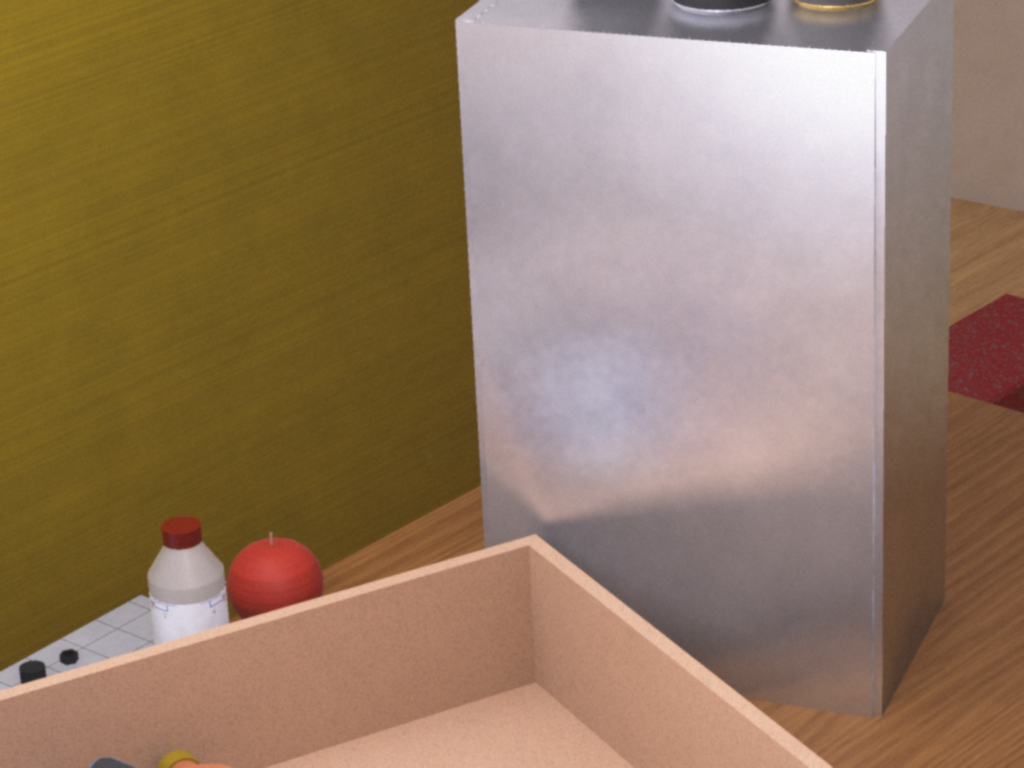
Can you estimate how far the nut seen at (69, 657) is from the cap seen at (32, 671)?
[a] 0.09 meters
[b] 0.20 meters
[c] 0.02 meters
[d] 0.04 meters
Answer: d
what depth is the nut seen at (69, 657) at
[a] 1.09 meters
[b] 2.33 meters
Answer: b
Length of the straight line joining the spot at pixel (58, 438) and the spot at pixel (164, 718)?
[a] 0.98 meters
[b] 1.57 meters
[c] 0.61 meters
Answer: c
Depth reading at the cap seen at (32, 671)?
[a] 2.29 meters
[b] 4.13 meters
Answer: a
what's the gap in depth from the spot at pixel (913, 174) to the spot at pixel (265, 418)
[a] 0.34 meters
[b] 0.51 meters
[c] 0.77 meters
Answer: c
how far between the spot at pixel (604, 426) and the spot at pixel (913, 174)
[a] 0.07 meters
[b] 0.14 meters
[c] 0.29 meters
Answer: c
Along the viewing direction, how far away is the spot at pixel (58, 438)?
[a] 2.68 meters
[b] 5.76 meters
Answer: a
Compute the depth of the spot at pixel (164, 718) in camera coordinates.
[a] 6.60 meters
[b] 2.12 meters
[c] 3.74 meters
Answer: b
